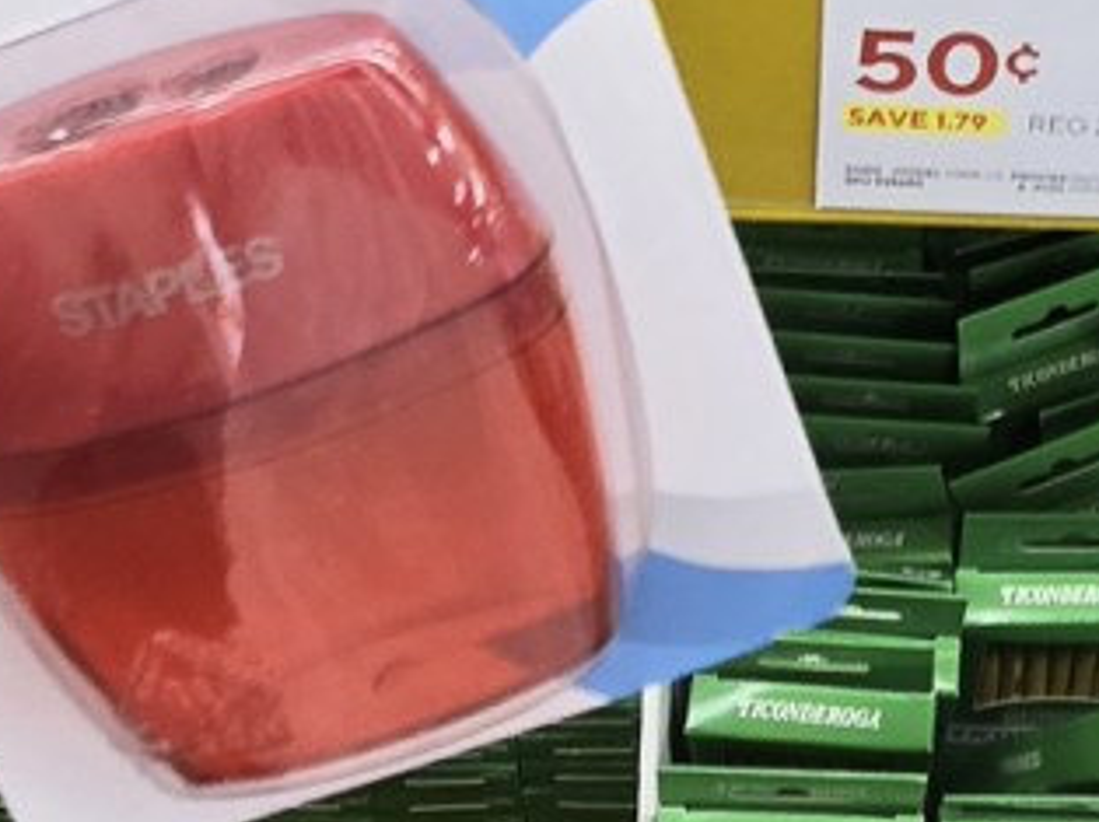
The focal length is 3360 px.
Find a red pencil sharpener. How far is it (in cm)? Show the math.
Location: (253, 393)
Edges: (36, 99), (491, 708)
Size in the image = √((491 − 36)² + (708 − 99)²) = 760 px
Physical size ≈ 7.0 cm
Depth = focal length × physical size ÷ size in the image = 3360 × 7.0 ÷ 760 = 30.9 cm
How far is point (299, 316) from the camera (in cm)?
30.6
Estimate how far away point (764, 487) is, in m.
0.31
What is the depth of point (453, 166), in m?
0.30
